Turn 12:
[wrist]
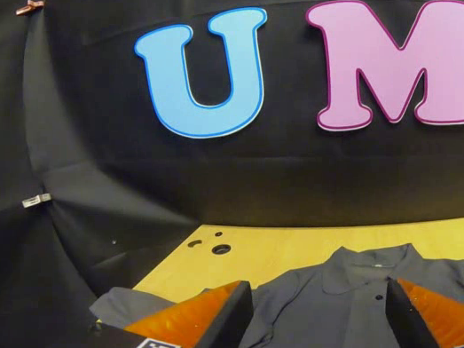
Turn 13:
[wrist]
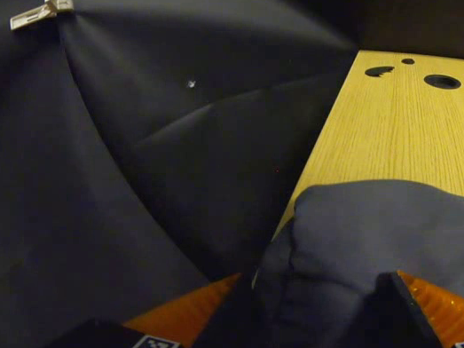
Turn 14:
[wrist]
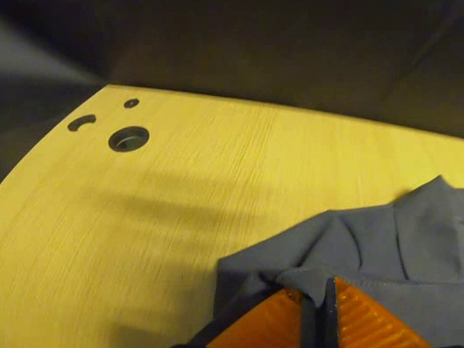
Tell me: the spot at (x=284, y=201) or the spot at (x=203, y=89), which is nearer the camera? spot at (x=284, y=201)
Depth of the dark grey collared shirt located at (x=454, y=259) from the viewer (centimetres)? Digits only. 19.2
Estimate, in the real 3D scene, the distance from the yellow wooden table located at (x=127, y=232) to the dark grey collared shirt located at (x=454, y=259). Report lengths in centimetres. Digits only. 30.6
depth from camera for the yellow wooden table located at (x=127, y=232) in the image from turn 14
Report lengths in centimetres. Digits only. 25.1
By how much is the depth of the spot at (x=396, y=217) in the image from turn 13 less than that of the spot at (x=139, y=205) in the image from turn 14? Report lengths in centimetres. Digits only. 12.3
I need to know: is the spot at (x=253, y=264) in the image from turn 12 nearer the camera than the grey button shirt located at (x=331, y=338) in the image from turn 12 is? No.
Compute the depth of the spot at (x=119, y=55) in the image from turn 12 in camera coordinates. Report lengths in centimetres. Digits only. 68.0
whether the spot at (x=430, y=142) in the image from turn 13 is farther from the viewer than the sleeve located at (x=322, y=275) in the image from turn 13 Yes.
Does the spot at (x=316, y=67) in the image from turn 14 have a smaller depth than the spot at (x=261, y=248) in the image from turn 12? Yes.
